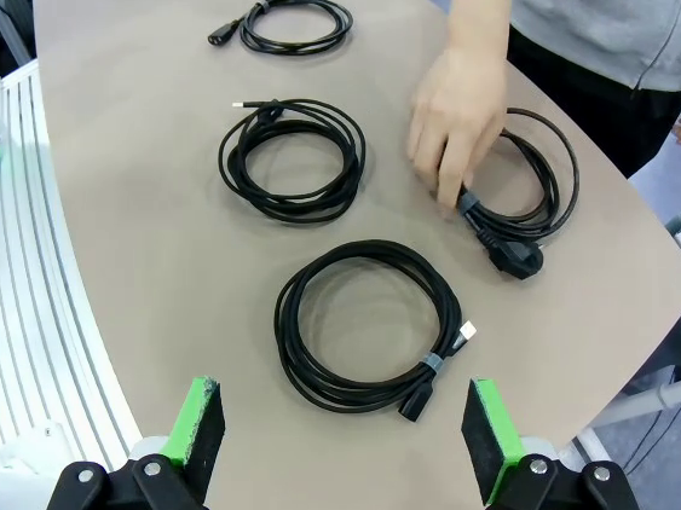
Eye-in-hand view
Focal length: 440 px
### In this image, is the spot at pixel (x=182, y=456) over 20cm away from the camera?
no

### In this image, is the spot at pixel (x=501, y=102) over 60cm away from the camera?
no

### In this image, is the spot at pixel (x=469, y=166) over 80cm away from the camera?
no

